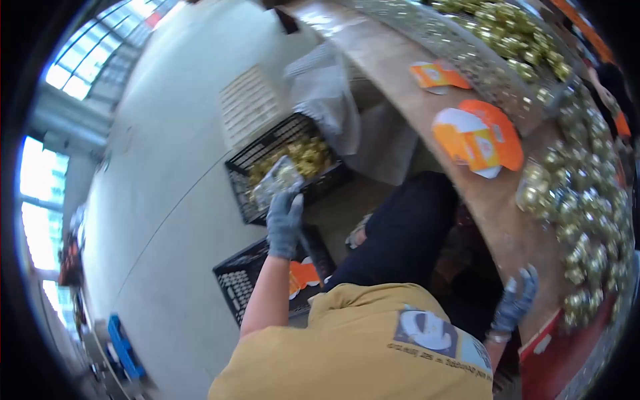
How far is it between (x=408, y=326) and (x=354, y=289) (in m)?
0.192

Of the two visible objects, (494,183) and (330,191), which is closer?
(494,183)

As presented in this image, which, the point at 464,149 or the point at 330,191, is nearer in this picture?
the point at 464,149

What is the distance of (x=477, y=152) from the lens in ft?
1.090

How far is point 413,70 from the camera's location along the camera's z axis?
40.3 cm

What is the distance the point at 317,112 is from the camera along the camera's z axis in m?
0.709

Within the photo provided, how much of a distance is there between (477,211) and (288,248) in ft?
1.258

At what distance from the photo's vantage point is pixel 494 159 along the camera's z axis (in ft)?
1.074

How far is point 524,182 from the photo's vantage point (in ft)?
0.998

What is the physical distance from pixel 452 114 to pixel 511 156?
0.166 m

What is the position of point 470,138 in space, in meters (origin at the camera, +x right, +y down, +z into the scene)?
(0.270, -0.131, 0.335)

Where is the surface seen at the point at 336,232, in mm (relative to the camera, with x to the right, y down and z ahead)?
(1, 137, 973)

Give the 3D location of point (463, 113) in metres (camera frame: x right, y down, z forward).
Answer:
(0.277, -0.196, 0.354)

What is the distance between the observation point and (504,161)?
32.4cm

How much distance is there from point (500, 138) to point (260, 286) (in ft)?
1.921

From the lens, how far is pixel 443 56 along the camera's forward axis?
383 millimetres

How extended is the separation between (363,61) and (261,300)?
61.4cm

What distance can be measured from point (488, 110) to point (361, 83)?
0.648 metres

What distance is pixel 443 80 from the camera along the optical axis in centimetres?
38.2

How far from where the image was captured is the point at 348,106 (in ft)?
2.659
